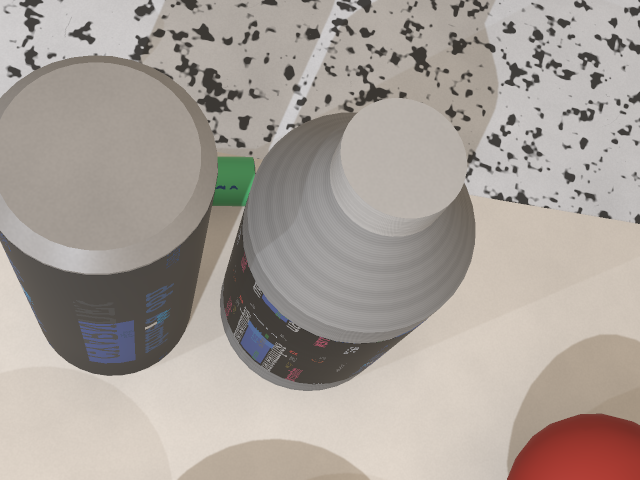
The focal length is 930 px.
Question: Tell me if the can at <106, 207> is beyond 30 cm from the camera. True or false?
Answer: false

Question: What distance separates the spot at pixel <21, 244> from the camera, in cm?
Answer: 19.8 cm

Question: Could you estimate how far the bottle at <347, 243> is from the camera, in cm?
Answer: 22.6 cm

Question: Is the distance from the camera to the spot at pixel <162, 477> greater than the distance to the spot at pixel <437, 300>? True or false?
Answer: true

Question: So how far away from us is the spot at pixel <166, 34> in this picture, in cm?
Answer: 36.7 cm

